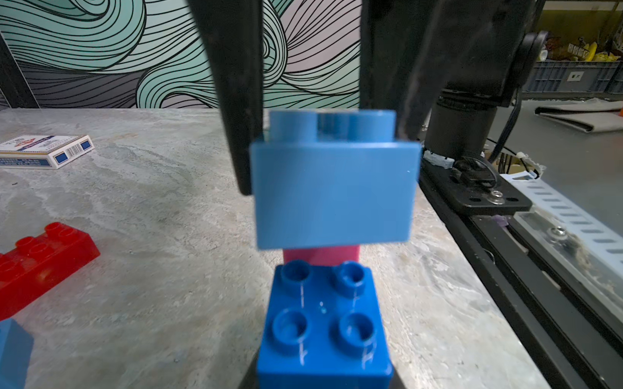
Comparing the spot at pixel column 205, row 312 and the spot at pixel column 15, row 203, the smaller distance from the camera belongs to the spot at pixel column 205, row 312.
Of the pair the spot at pixel column 515, row 221 and the spot at pixel column 103, row 366, the one farther out is the spot at pixel column 515, row 221.
In this image, the depth of the spot at pixel column 41, row 323 is roughly 14.5 cm.
The segment joining the spot at pixel column 41, row 323 and the spot at pixel column 205, row 312 has a length of 8.9 cm.
